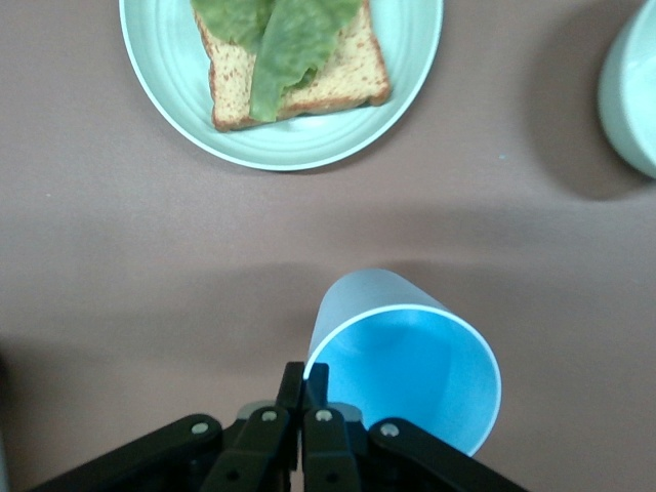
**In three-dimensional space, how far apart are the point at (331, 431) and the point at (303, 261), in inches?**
7.2 inches

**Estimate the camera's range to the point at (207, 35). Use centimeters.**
24.4 centimeters

